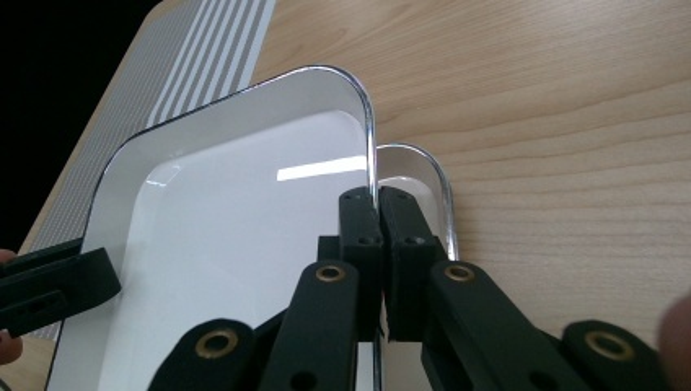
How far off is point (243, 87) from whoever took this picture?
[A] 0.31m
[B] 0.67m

A

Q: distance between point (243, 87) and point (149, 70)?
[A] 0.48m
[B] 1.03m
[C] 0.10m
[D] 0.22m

D

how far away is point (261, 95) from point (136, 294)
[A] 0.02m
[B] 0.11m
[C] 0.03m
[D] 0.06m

B

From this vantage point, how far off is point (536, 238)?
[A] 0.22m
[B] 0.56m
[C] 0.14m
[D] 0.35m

C

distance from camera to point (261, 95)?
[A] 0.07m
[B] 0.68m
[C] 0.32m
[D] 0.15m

D

